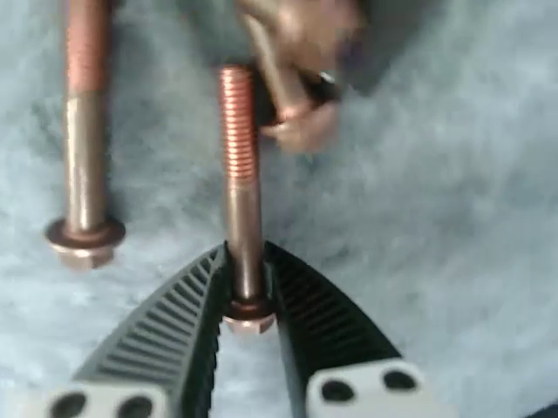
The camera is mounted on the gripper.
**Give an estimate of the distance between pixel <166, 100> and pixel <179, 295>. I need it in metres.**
0.052 metres

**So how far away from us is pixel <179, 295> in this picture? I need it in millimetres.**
102 millimetres

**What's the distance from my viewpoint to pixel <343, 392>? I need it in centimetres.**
7.5 centimetres

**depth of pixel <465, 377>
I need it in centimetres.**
17.3 centimetres

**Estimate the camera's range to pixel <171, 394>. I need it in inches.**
2.9 inches

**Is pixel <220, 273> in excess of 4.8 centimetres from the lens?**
yes

